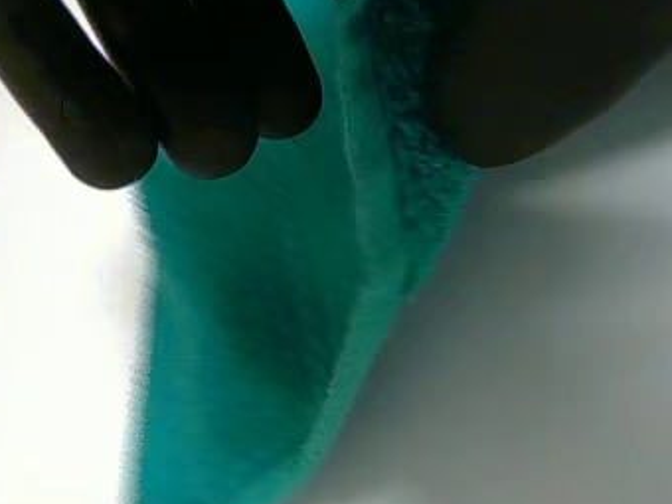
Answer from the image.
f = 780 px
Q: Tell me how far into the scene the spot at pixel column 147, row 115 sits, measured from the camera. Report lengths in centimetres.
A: Around 12.3 cm.
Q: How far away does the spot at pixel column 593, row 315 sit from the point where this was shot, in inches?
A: Around 5.3 in.
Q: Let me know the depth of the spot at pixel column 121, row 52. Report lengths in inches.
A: Around 4.8 in.
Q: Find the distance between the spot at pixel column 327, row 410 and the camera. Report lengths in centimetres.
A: Around 15.8 cm.
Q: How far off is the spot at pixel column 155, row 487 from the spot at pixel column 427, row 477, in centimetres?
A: Around 6.6 cm.
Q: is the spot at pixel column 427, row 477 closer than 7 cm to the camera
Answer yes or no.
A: No.
